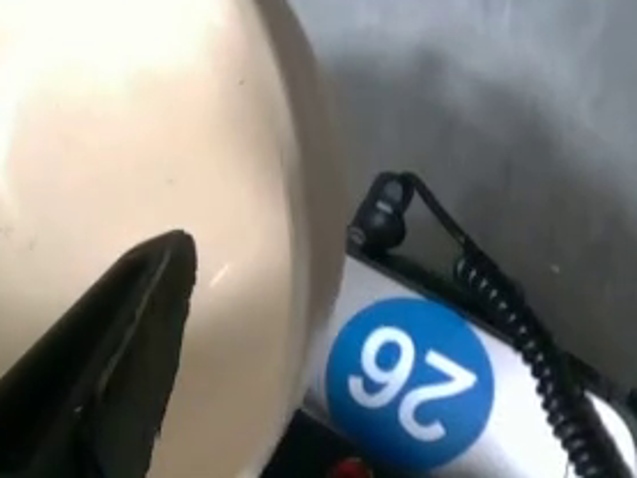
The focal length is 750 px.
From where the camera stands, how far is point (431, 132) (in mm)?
656

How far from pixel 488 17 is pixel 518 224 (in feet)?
0.580

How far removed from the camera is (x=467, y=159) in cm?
64.5

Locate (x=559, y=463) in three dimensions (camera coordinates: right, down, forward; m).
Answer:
(0.130, 0.121, 0.389)

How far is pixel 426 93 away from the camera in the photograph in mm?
655

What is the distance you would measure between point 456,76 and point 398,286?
28.7 centimetres

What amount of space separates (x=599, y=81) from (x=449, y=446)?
1.141ft

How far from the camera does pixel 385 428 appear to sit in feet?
1.396

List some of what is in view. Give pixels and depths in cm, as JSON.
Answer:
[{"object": "round blue sticker", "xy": [403, 375], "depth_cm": 41.9}]

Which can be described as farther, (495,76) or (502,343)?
(495,76)

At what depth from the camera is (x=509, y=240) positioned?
0.636m

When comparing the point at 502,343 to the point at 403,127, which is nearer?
the point at 502,343

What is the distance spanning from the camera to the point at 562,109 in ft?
2.010

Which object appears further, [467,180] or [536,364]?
[467,180]

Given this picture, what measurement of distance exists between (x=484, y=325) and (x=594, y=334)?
0.834 feet

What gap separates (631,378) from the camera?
1.976 ft

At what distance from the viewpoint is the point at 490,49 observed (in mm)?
632

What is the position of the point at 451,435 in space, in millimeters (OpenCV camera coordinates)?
(75, 109, 411)
